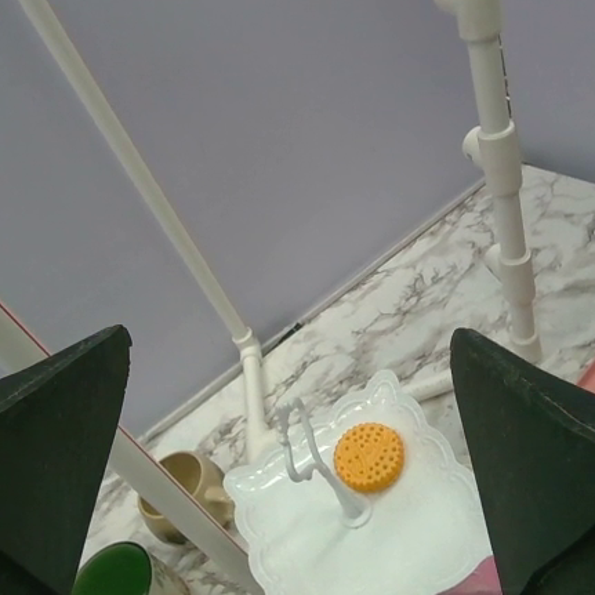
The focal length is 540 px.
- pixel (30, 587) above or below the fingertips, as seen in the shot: below
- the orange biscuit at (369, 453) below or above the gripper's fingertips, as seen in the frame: below
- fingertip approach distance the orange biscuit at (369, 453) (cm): 6
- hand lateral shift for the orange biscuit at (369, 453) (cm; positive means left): -4
